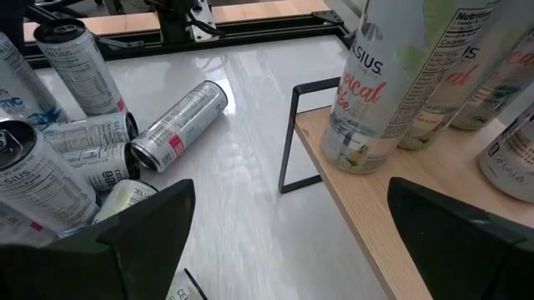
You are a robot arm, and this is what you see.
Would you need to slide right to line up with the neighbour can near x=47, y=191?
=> No
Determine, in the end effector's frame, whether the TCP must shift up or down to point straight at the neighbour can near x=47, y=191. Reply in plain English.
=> Shift down.
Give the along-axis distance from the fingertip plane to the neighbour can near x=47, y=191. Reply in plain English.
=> Approx. 11.0 cm.
